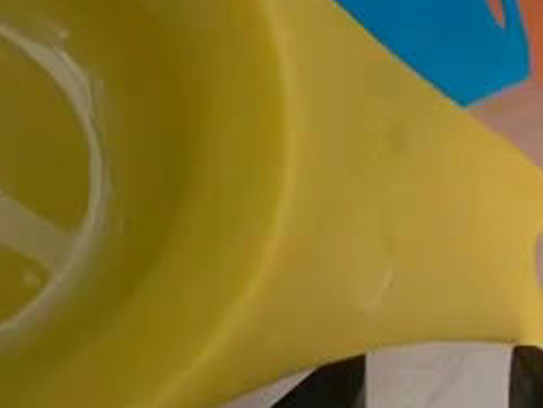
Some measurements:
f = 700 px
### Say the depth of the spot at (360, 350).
8.4 centimetres

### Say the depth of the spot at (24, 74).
10.8 centimetres

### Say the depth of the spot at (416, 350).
15.5 centimetres

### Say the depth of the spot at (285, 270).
7.8 centimetres

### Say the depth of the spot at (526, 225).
10.9 centimetres

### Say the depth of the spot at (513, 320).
10.5 centimetres

